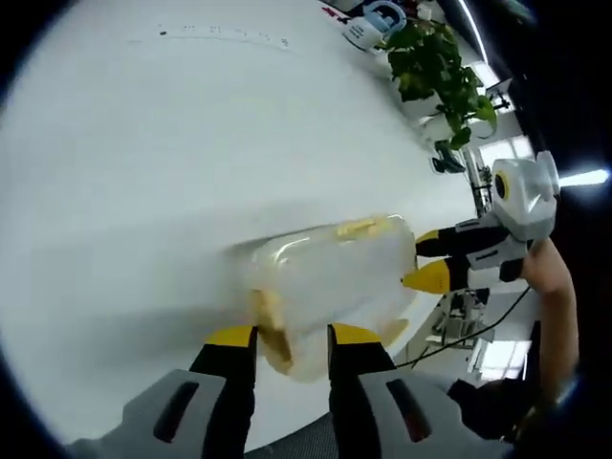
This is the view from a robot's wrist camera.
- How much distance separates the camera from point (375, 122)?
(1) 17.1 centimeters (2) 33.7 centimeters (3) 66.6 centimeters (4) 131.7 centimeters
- (2)
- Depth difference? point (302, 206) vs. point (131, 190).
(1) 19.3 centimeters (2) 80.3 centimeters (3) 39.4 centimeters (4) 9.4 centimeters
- (4)
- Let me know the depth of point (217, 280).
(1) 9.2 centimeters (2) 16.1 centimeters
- (2)
